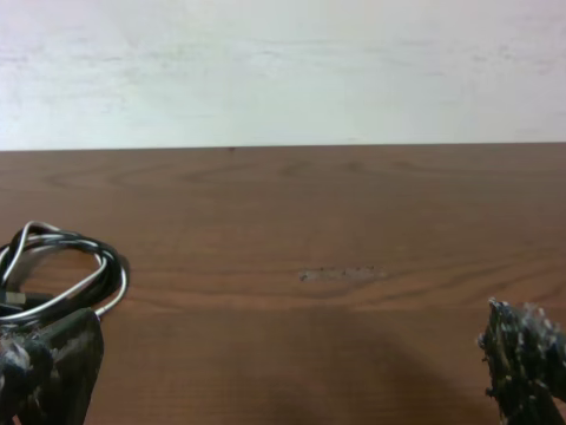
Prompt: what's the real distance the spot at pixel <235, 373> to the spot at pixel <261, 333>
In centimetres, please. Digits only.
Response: 3.9

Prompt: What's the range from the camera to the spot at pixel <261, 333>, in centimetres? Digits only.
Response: 30.2

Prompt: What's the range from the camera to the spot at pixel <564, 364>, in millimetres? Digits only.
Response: 68

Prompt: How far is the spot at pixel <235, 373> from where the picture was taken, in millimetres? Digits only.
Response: 272

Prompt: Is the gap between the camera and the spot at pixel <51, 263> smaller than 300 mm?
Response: No.

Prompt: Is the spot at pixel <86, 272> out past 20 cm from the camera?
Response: Yes.

